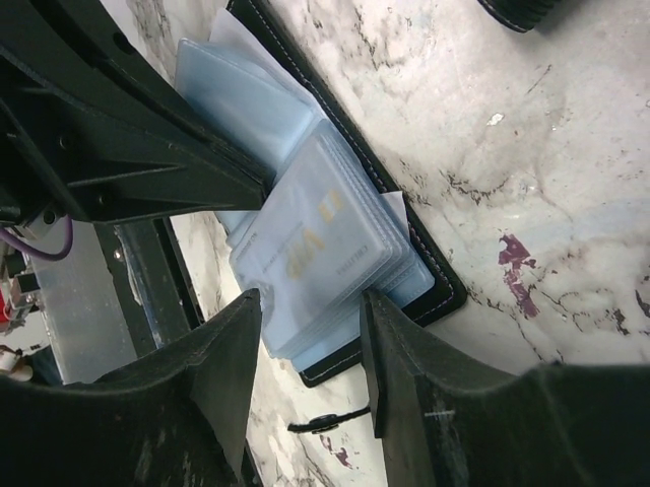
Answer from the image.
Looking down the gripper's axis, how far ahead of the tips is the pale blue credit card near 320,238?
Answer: 1.8 centimetres
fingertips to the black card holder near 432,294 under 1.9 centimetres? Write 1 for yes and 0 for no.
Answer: 0
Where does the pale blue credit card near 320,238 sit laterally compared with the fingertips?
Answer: right: 0.3 centimetres
